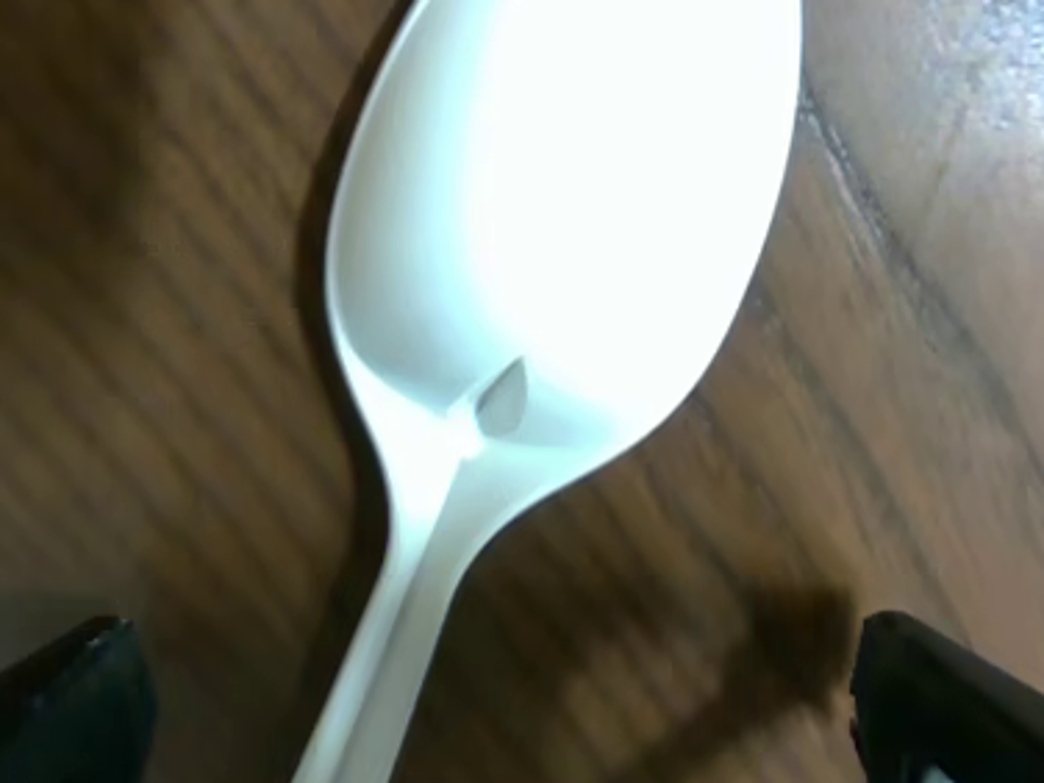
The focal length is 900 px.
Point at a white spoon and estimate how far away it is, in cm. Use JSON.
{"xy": [565, 170], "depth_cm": 8.0}
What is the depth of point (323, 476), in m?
0.093
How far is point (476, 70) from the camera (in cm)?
7.7
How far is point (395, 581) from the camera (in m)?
0.095
